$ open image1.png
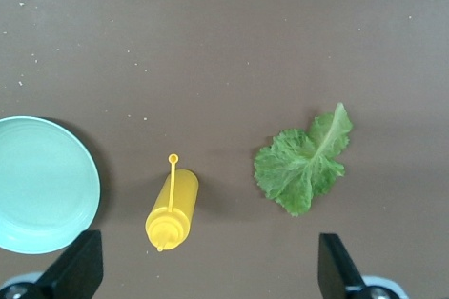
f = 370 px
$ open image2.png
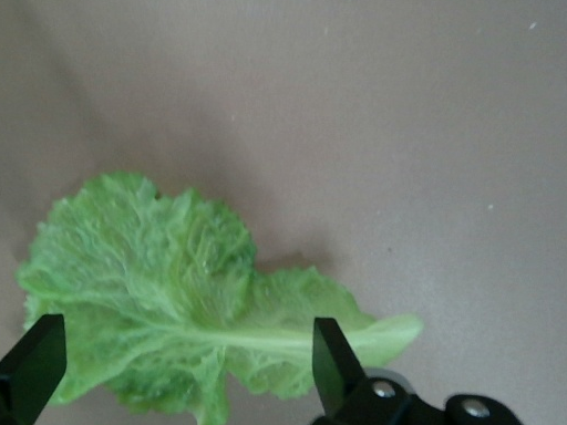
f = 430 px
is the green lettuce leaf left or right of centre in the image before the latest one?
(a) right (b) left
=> (a) right
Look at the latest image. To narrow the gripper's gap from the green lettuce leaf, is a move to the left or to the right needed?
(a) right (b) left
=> (b) left
